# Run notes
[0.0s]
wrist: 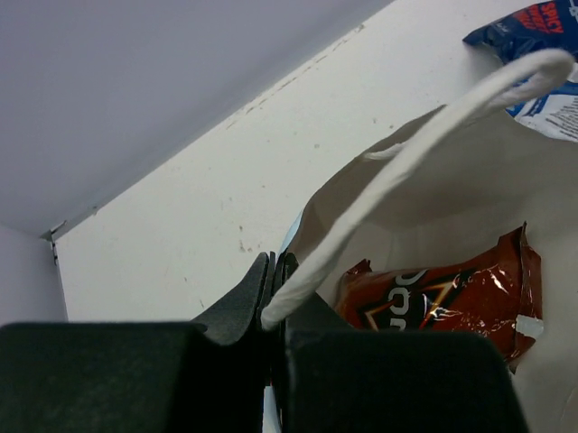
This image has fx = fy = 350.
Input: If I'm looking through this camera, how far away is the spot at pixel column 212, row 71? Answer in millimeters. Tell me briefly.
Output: 574 mm, roughly.
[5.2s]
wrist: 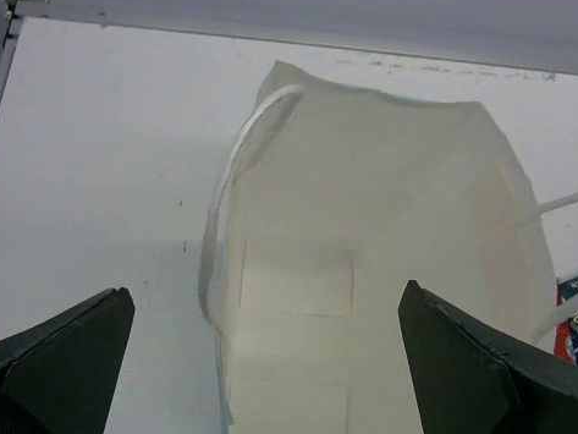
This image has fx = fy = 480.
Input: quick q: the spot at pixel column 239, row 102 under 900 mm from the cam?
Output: yep
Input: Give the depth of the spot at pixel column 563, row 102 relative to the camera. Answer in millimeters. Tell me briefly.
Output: 612 mm.
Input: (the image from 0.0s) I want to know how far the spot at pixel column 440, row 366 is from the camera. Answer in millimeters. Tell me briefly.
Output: Depth: 36 mm.
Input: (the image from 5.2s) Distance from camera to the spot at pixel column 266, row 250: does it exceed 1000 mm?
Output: nope
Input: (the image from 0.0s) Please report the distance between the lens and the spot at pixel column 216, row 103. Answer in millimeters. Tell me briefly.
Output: Around 621 mm.
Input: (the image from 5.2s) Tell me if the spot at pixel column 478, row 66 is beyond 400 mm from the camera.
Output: yep
